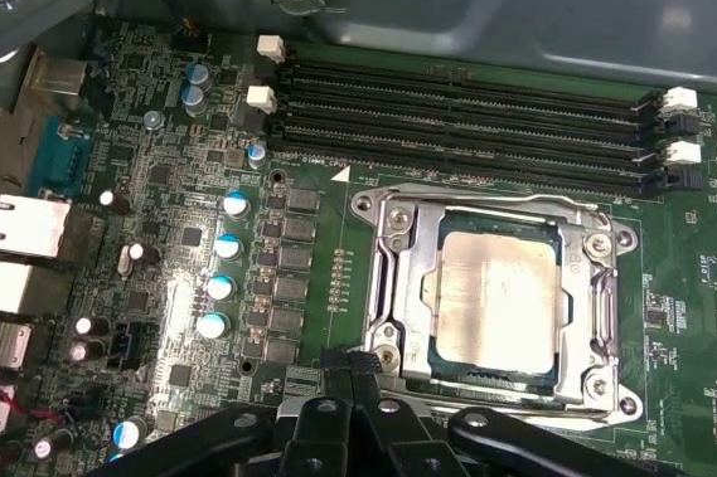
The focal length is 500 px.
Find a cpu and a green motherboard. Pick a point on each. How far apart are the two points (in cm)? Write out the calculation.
Cpu: at (499, 300), depth ≈ 16.6 cm
Green motherboard: at (169, 214), depth ≈ 18.1 cm
Offset across the image ≈ 11.8 cm
Depth offset = 18.1 - 16.6 = 1.5 cm
Straight-line distance = √(offset across the image² + depth offset²) = √(11.8² + 1.5²) = 11.9 cm
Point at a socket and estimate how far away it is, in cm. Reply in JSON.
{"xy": [396, 239], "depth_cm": 17.5}
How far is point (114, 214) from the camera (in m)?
0.18
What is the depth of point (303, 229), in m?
0.17
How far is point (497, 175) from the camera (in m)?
0.18
